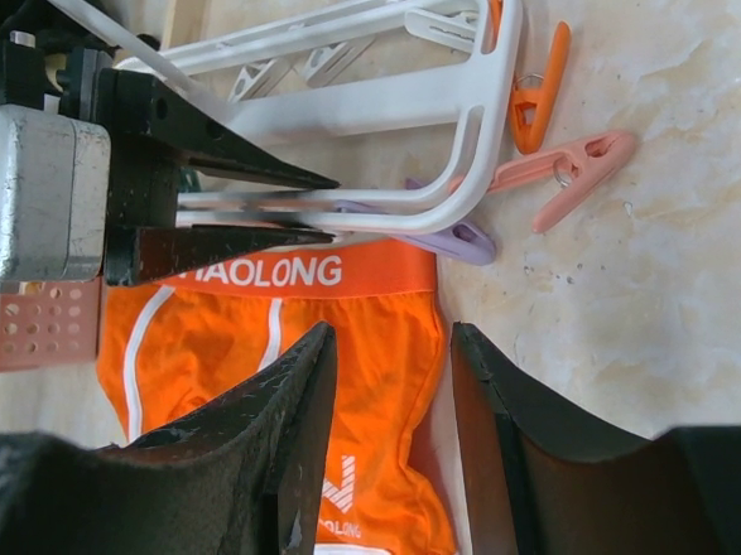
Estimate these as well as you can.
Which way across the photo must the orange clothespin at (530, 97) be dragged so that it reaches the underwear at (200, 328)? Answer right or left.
left
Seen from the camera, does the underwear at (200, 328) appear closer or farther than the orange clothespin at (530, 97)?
farther
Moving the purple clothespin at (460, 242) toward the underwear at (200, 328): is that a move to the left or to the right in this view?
left
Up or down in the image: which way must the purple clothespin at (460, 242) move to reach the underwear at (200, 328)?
down
